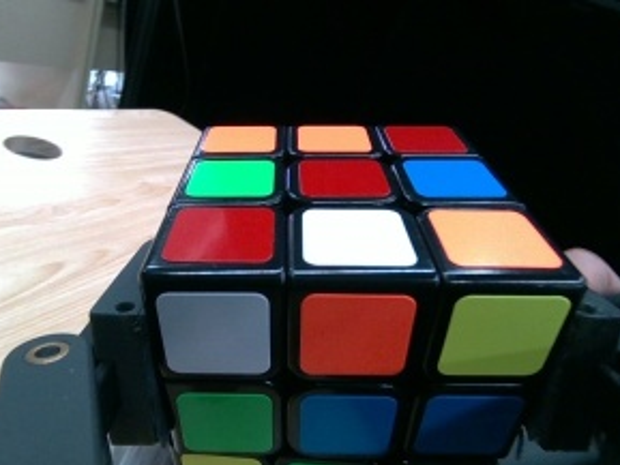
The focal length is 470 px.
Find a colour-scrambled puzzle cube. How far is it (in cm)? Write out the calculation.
Pixel: (363, 288)
Edge pixels: (148, 316), (564, 321)
Apparent span = √((564 − 148)² + (321 − 316)²) = 416 px
True span ≈ 6.3 cm
Distance = focal length × true span ÷ apparent span = 470 × 6.3 ÷ 416 = 7.1 cm
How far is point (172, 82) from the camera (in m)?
1.414
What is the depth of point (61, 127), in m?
0.493
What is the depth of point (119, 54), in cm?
181.3
